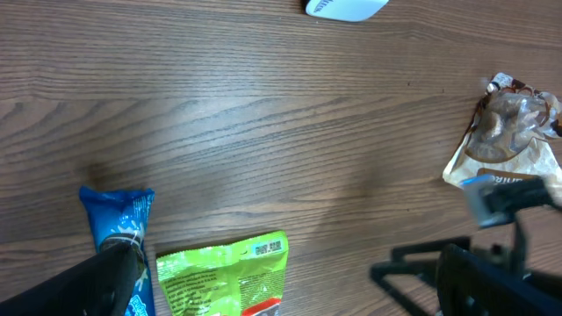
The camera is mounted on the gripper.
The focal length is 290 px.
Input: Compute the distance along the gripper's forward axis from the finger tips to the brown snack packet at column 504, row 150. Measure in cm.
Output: 29.1 centimeters.
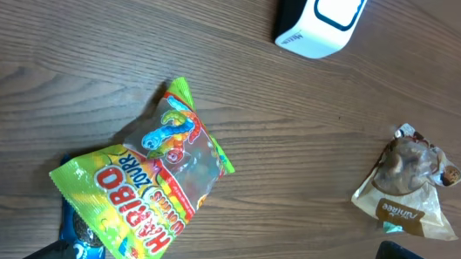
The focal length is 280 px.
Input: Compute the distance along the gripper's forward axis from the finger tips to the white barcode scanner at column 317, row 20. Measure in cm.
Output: 30.8 centimeters.
